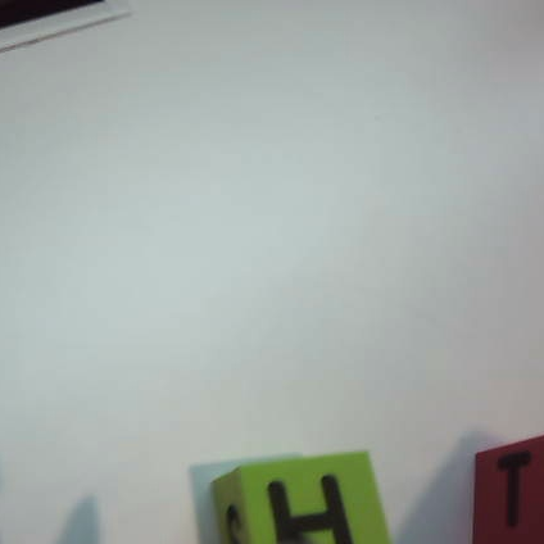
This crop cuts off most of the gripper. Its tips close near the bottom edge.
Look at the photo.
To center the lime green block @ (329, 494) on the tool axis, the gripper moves 5.7 centimeters to the right and 7.5 centimeters down.
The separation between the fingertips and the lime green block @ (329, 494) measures 12.5 centimeters.
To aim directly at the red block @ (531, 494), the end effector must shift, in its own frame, down.
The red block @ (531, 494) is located 20.0 centimeters from the end effector's fingertips.
